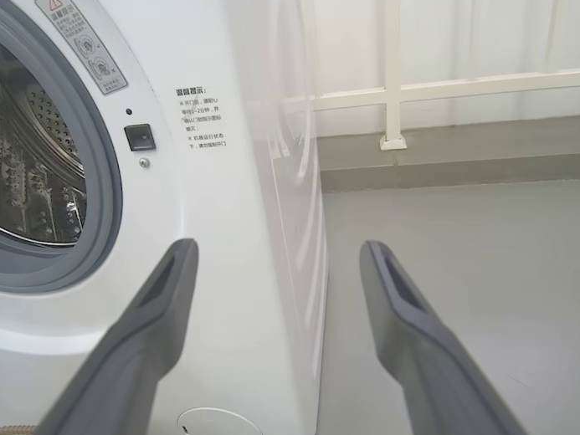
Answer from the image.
In this image, the depth of point 448,224 is roughly 35.1 in.
Going straight from point 410,57 to point 448,224 covers 16.9 in.
Along the camera's viewing axis, point 531,282 is 28.5 in out.
Point 556,23 lies at roughly 35.9 in from the camera.
The estimated depth of point 410,57 from the camera is 39.9 in.
Between point 443,258 and point 191,65, the distance is 26.7 in.
